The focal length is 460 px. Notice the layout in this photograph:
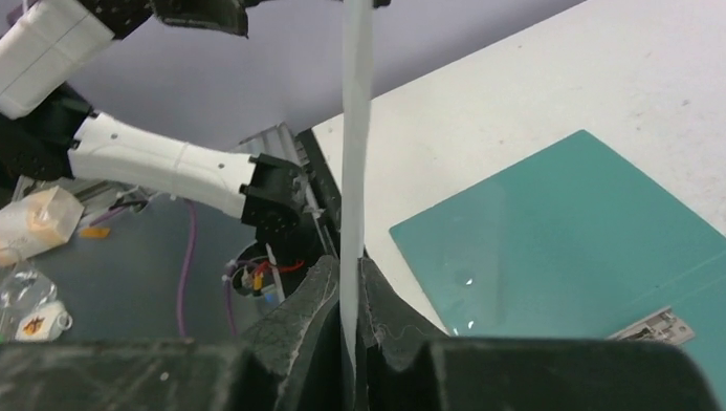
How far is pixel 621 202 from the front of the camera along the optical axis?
54.5cm

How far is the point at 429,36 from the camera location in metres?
0.815

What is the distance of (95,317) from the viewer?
66.1 cm

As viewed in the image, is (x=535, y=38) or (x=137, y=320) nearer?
(x=137, y=320)

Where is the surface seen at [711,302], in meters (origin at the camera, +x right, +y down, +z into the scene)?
(0.344, 0.096, 0.449)

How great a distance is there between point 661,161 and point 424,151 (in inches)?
12.04

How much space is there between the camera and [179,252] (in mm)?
699

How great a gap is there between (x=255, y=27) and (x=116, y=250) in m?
0.427

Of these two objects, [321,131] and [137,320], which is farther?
[321,131]

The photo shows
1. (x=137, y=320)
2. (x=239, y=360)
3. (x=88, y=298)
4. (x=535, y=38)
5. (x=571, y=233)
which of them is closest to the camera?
(x=239, y=360)

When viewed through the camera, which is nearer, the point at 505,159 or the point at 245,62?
the point at 505,159

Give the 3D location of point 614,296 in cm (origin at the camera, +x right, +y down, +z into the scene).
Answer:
(26.4, 9.5, 47.9)

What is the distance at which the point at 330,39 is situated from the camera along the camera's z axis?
0.758 meters

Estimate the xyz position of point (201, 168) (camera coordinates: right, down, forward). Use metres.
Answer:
(-0.183, -0.042, 0.512)

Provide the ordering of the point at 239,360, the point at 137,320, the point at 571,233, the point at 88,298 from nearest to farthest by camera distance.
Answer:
the point at 239,360
the point at 571,233
the point at 137,320
the point at 88,298

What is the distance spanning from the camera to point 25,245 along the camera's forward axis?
758mm

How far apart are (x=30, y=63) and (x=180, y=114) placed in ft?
1.218

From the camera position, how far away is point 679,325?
443 mm

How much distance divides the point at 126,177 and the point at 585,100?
24.69 inches

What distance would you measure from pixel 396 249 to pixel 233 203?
0.703 ft

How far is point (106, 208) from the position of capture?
0.816 m

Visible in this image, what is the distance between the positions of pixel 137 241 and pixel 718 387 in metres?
0.773

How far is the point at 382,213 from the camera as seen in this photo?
2.096 feet
